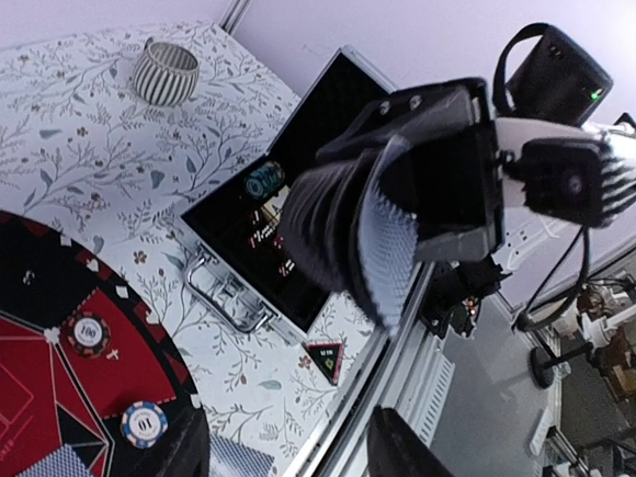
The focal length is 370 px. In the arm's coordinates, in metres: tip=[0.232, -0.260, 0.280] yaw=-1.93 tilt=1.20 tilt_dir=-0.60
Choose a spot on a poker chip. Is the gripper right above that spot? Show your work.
Poker chip: at (143, 426)
Spot straight below the gripper: (128, 458)
Offset right in the picture ≈ 0.005 m
Offset up in the picture ≈ 0.029 m
Picture right, in the arm's axes = (cos(yaw), sin(yaw)) = (cos(-1.93), sin(-1.93)) = (-0.352, -0.936)
Picture up, in the arm's axes = (-sin(yaw), cos(yaw)) = (0.936, -0.352)
Move = offset right * picture right + offset up * picture up = 0.005 * (-0.352, -0.936) + 0.029 * (0.936, -0.352) = (0.025, -0.015) m
New position = tip + move = (0.232, -0.260) + (0.025, -0.015) = (0.257, -0.275) m
Distance to move = sqrt(0.025^2 + (-0.015)^2) = 0.029 m
Lined up (within 0.02 m)? 0.029 >= 0.02, so no
